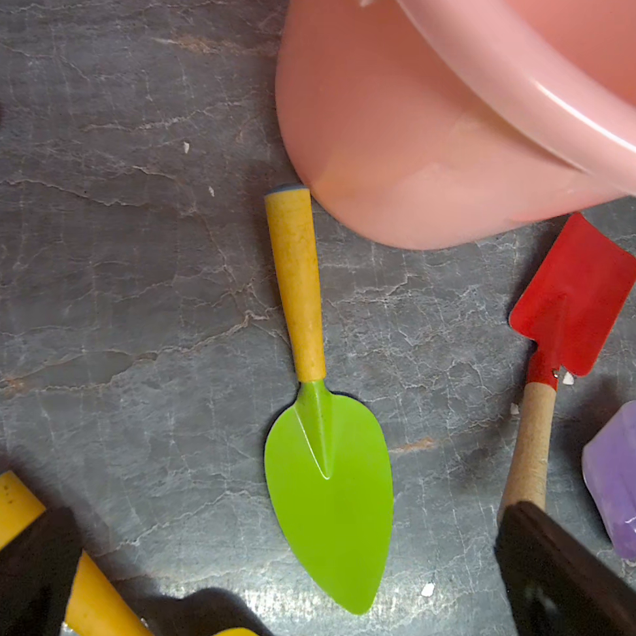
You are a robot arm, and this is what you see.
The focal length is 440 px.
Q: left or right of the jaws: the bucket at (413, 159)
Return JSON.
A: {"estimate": "right"}
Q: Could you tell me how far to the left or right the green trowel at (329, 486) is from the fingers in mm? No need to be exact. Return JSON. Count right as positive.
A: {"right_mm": 23}
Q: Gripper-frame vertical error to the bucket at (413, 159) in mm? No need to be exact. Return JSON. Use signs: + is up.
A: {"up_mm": 51}
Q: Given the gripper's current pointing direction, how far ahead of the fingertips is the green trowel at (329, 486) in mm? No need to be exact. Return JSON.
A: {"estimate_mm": 110}
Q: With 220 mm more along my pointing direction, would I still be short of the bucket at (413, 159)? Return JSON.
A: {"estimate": false}
